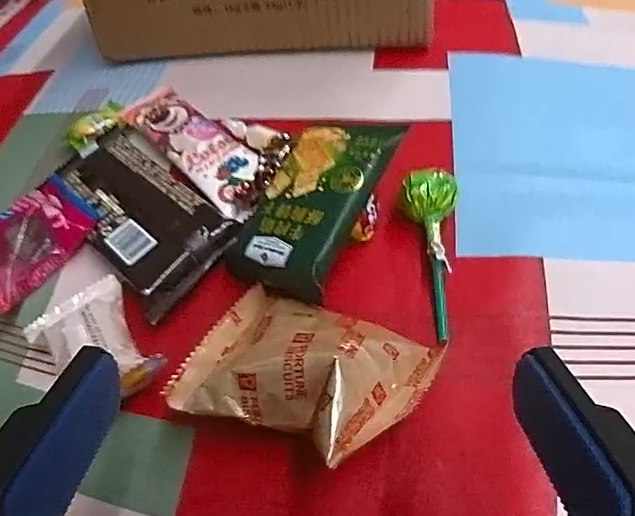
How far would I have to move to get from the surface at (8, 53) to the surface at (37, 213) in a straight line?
Estimated: 27.7cm.
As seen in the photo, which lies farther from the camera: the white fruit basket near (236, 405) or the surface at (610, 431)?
I don't see the white fruit basket anywhere in the frame.
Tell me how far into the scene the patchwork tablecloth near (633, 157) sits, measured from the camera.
24.3cm.
